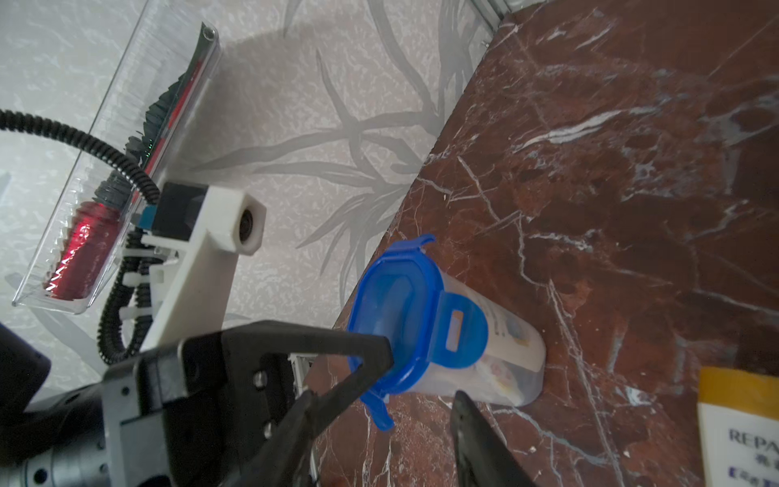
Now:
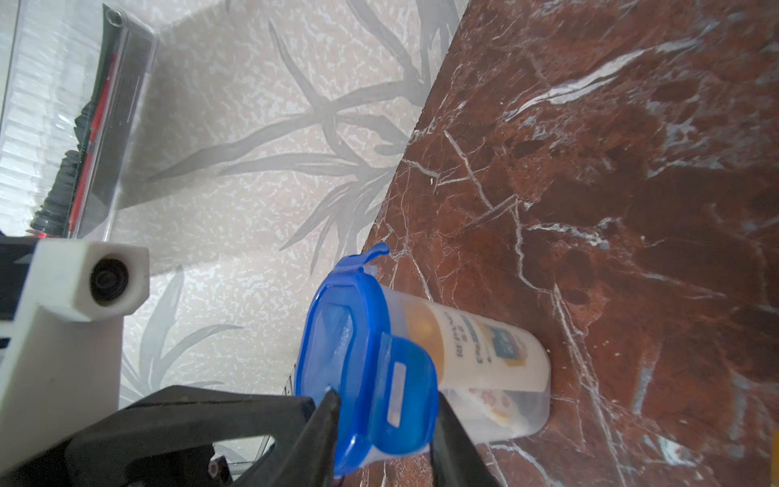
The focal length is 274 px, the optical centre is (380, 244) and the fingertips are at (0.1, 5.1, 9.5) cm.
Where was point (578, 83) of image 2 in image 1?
[572, 129]
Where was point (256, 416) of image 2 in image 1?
[352, 339]
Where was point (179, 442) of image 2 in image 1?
[296, 347]
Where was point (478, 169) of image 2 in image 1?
[488, 189]
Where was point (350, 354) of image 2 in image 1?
[409, 307]
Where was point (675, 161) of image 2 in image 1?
[640, 190]
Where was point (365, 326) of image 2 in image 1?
[425, 286]
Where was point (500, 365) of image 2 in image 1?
[510, 340]
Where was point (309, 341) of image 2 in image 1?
[361, 304]
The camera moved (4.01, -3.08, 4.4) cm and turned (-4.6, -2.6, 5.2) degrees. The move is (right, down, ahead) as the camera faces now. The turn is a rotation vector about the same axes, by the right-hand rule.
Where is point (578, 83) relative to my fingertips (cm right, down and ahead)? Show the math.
In image 1: (572, 129)
Lens distortion: small
Corrected for the turn = (572, 129) rotated by (4.6, 2.6, -5.2) degrees = (587, 79)
Shift in x = 587 − 578 = 9 px, too small to triangulate
Depth ≈ 21.7 cm
Right of the camera ≈ 15.8 cm
Down from the camera ≈ -11.9 cm
From the fingertips = (right, down, depth) − fingertips = (15.8, -11.9, 21.7) − (0.1, 5.1, 9.5) = (15.7, -17.0, 12.2) cm
Between the fingers? no
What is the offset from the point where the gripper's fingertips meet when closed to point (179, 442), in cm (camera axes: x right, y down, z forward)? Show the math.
In image 1: (296, 347)
Lens distortion: small
Corrected for the turn = (296, 347) rotated by (4.6, 2.6, -5.2) degrees = (320, 328)
Shift in x = 320 − 179 = 141 px
Pixels from centre = 320 − 380 = -60 px
Depth = (focal length × move right − pixels from centre × move ahead) / shift = (274 × 4.01 − (-60) × 4.4) / 141 = (1098.74 − (-264)) / 141 = 1362.74 / 141 = 9.7 cm
Right of the camera ≈ -7.1 cm
Down from the camera ≈ 6.5 cm
From the fingertips = (right, down, depth) − fingertips = (-7.1, 6.5, 9.7) − (0.1, 5.1, 9.5) = (-7.2, 1.4, 0.2) cm
Between the fingers? no
